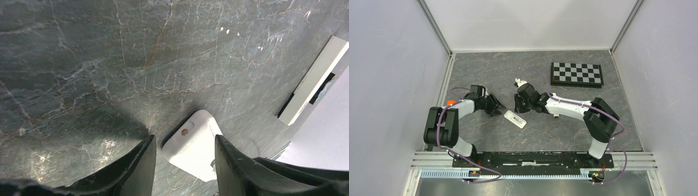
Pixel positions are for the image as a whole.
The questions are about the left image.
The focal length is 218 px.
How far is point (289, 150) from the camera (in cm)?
83.9
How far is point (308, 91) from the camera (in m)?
0.34
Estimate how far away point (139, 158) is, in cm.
10.0
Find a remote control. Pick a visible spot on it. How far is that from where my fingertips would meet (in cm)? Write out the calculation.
Where the fingertips would meet: at (184, 138), depth: about 14.9 cm
Remote control: at (315, 81), depth: about 33.6 cm
Ahead = object depth - fingertip depth = 33.6 - 14.9 = 18.7 cm
Right of the fingertips: about 20.1 cm
Down from the fingertips: about -6.6 cm
Total distance = sqrt(ahead^2 + right^2 + down^2) = sqrt(18.7^2 + 20.1^2 + (-6.6)^2) = 28.2 cm
